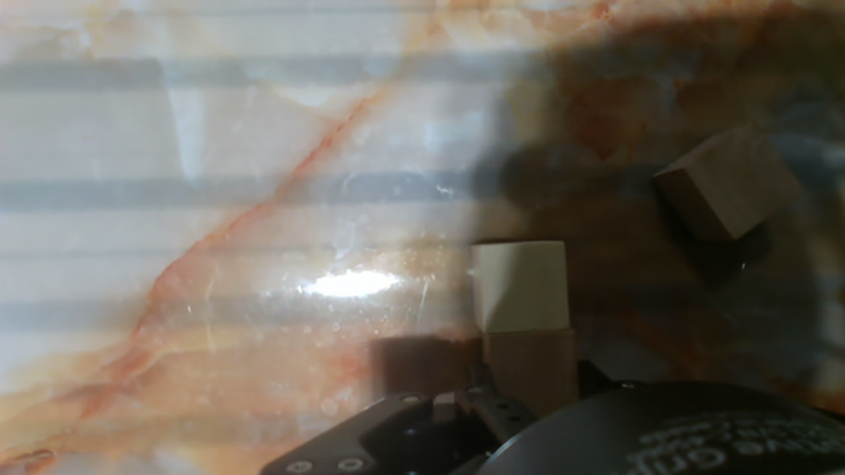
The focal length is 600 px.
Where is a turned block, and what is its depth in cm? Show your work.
Pixel: (530, 356)
Endpoints: (492, 376), (575, 371)
Size in pixels = √((575 − 492)² + (376 − 371)²) = 83 px
Physical size ≈ 2.6 cm
Depth = focal length × physical size ÷ size in pixels = 600 × 2.6 ÷ 83 = 18.8 cm
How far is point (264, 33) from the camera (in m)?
0.227
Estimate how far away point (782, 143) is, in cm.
23.2
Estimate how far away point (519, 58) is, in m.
0.230
